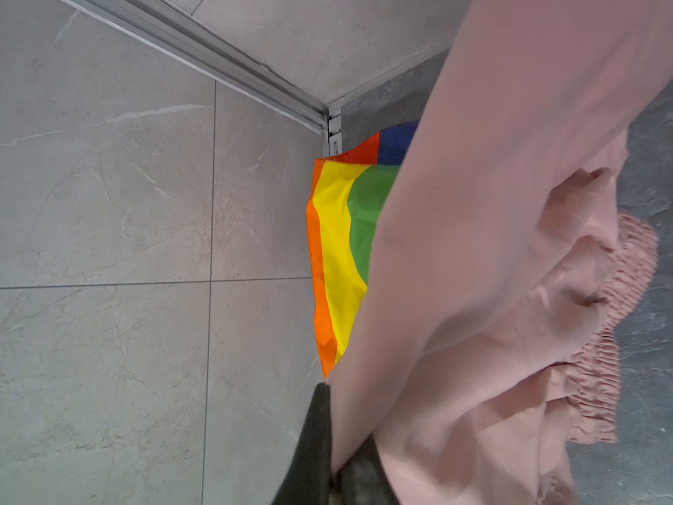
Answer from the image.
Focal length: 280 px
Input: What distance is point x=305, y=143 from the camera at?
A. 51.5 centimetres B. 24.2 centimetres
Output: A.
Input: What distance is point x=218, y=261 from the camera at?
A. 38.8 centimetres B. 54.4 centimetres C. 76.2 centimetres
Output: A.
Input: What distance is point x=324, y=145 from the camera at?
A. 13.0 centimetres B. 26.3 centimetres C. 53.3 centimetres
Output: C.
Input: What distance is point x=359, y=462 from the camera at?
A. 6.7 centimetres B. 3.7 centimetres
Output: A.
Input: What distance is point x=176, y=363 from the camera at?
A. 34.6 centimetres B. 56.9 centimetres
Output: A.
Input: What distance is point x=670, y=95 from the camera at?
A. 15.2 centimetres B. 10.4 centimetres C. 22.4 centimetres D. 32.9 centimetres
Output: C.
